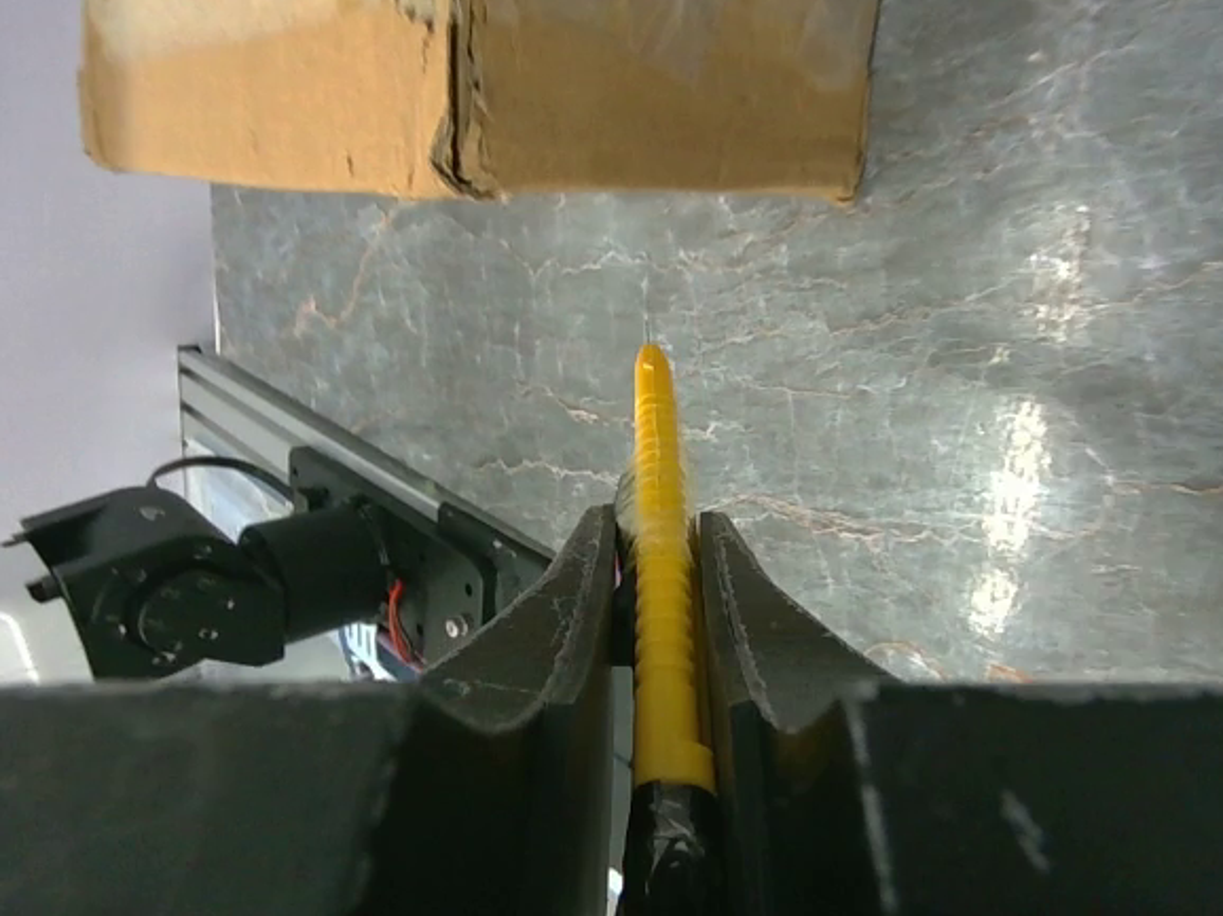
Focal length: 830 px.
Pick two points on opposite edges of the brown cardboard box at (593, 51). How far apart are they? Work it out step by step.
Real span ≈ 23.2 cm
Endpoints: (85, 51), (868, 51)
Span in pixels = 868 − 85 = 783 px
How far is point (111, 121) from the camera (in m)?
0.247
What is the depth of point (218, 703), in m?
0.034
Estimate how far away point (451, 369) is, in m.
0.387
